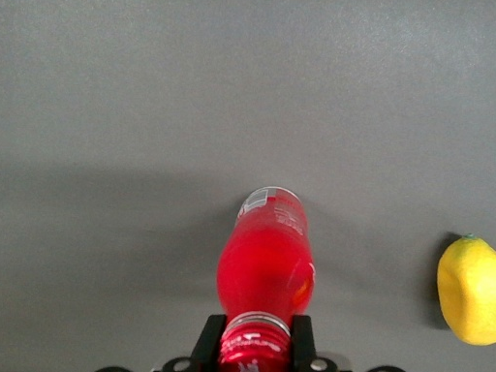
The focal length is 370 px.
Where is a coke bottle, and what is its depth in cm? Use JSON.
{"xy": [262, 295], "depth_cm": 14.9}
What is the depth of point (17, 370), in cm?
32.2
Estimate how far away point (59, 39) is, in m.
0.257
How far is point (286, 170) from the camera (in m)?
0.284
